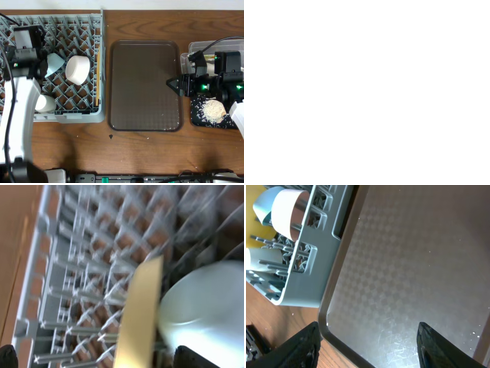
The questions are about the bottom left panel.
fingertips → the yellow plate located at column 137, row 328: 64 mm
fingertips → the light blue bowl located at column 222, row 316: 130 mm
